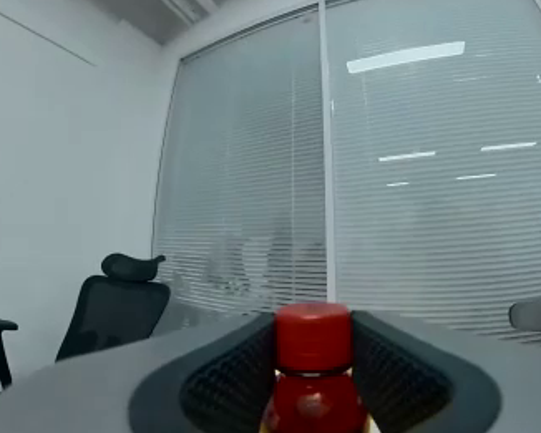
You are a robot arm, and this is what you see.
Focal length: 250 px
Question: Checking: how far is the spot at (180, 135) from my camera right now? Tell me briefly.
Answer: I'd estimate 148.6 cm.

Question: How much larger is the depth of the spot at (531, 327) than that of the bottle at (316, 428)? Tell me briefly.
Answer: Around 2.9 cm deeper.

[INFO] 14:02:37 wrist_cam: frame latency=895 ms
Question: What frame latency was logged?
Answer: The logged frame latency was 895 ms.

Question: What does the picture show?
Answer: A gripper holds a red-capped object in front of a grey surface, with a black chair and glass panels with blinds behind it.

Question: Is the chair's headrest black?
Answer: Yes, the headrest is black.

